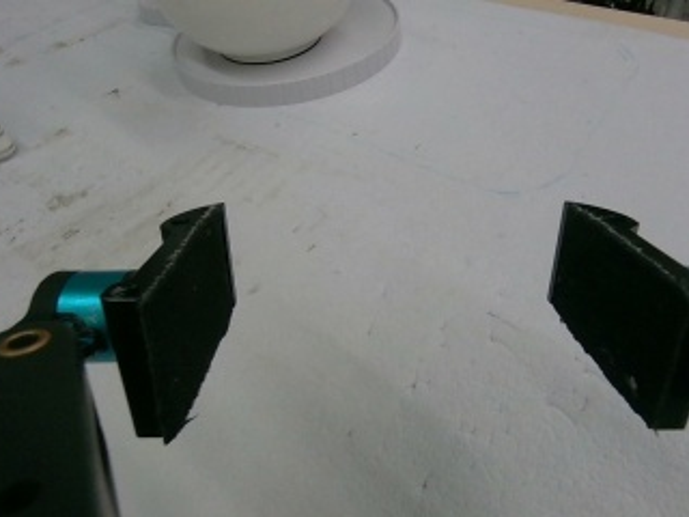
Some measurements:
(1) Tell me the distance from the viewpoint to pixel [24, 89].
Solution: 353 millimeters
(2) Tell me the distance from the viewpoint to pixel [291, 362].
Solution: 177 millimeters
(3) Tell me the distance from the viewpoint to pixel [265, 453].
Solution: 156 millimeters
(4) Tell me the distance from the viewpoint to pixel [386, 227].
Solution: 218 millimeters
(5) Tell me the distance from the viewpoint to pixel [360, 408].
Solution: 163 millimeters
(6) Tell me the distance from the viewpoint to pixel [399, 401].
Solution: 163 millimeters
